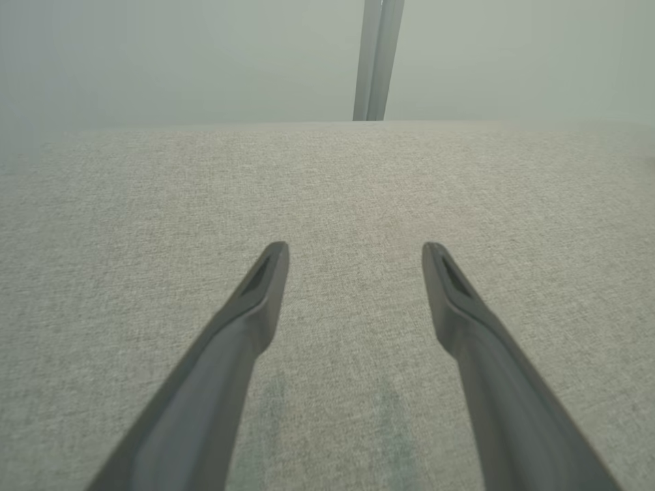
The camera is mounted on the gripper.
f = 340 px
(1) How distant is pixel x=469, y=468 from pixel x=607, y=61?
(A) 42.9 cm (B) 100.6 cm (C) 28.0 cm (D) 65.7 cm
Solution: B
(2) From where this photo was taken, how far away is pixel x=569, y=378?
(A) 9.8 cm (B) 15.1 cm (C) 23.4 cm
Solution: B
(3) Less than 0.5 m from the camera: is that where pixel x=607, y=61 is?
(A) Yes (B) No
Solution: B
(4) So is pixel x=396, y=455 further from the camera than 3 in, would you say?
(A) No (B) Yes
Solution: B
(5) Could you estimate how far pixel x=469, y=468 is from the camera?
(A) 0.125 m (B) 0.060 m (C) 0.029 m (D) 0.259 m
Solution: A
